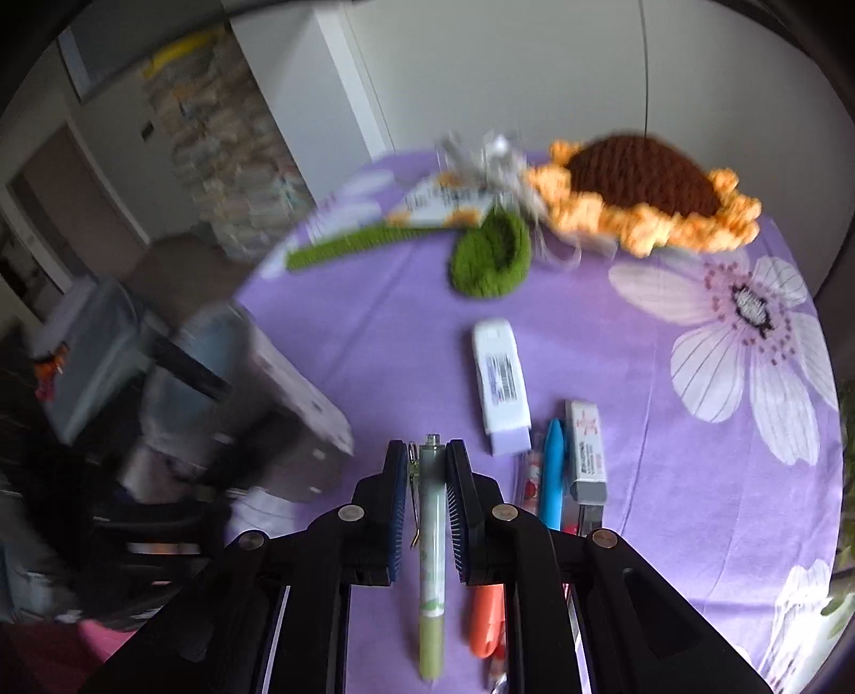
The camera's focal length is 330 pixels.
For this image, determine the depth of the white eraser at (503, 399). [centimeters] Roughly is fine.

17 cm

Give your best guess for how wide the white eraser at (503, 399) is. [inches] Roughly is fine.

1 in

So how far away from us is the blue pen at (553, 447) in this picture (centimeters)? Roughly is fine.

15 cm

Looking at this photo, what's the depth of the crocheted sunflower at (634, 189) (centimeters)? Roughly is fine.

17 cm

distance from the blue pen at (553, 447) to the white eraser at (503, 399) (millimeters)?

36 mm

